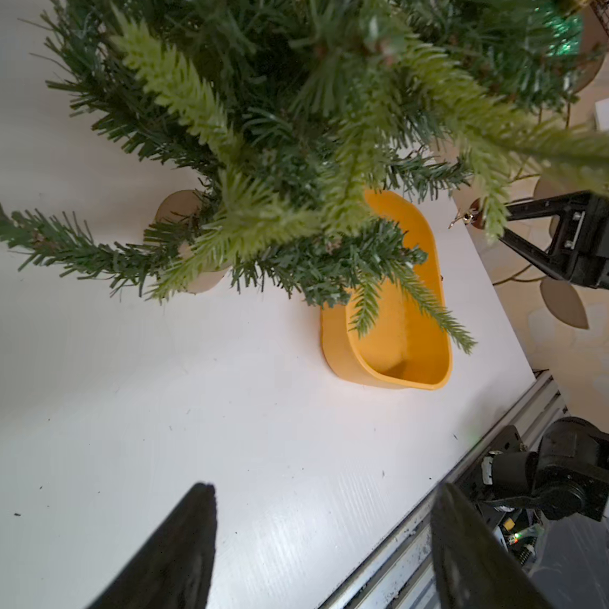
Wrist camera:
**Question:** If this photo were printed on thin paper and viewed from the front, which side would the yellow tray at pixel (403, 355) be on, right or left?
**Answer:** right

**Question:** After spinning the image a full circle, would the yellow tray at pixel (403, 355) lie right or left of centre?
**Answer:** right

